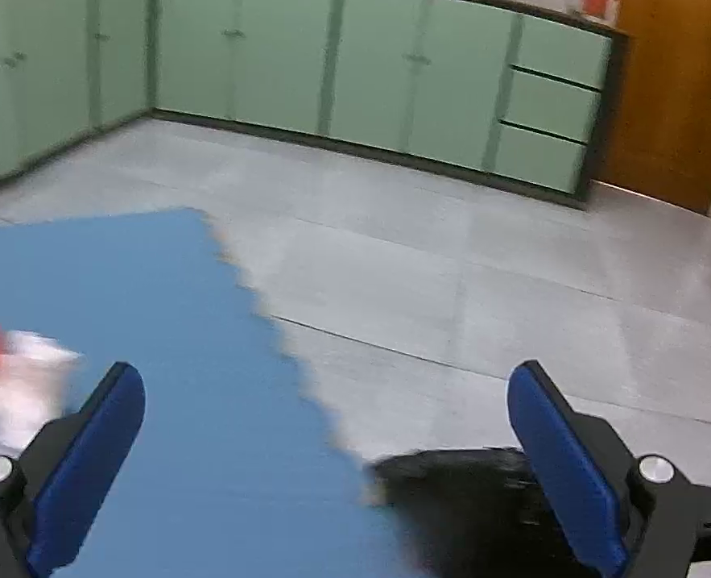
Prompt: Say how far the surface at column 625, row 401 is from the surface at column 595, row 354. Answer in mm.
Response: Roughly 176 mm

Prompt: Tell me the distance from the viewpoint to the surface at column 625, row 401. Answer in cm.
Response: Roughly 103.5 cm

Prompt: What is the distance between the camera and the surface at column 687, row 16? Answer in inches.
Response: Roughly 71.4 in

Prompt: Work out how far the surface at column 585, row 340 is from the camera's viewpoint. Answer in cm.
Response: Roughly 122.3 cm

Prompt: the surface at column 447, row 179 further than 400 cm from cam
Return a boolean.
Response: False

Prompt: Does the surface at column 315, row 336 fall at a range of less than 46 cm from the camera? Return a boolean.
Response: False

